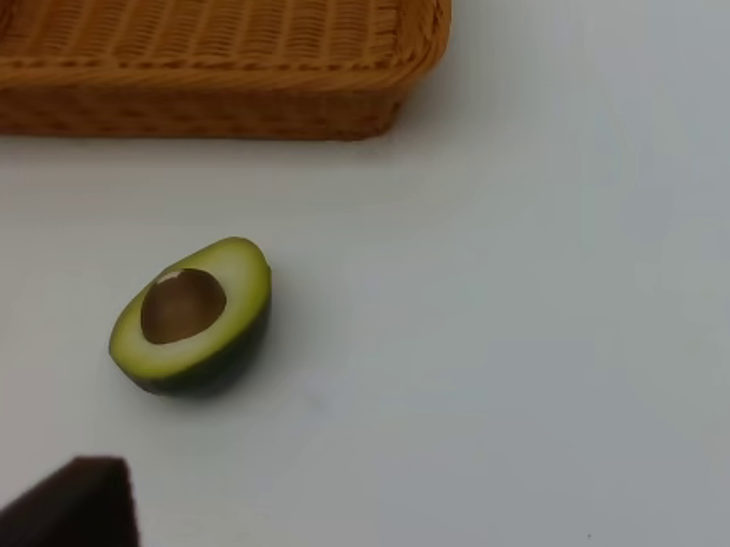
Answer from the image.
[request] How far ahead along the tool axis is the orange basket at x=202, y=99 from the TCP? Use a full sentence.
[reply] Only counting the approach direction, the orange basket is forward of the fingertip plane by 41.5 cm.
[request] How far away from the fingertips is the avocado? Use a full sentence.
[reply] The avocado lies roughly 33.5 cm from the fingertips.
[request] Based on this wrist cam shot, is the orange basket left of where the TCP is now? Yes or no?
[reply] yes
